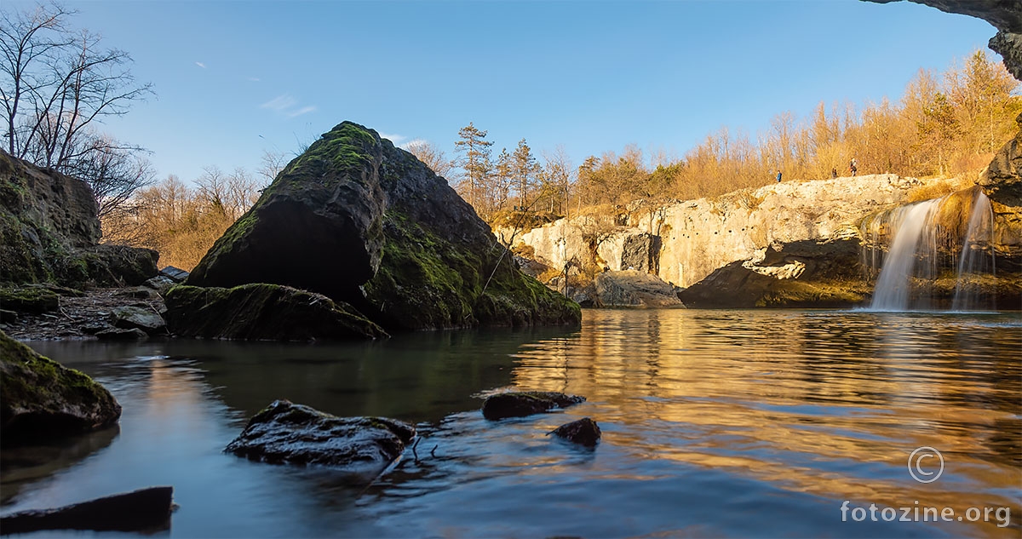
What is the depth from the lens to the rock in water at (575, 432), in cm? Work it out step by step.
Edge pixels: (551, 430), (598, 443)
True span parallel to the image plane ≈ 29.1 cm
Span in pixels = sqrt((598 - 551)^2 + (443 - 430)^2) = 49 px
Focal length ≈ 550 px
Distance = focal length * true span / span in pixels = 550 * 29.1 / 49 = 326.6 cm
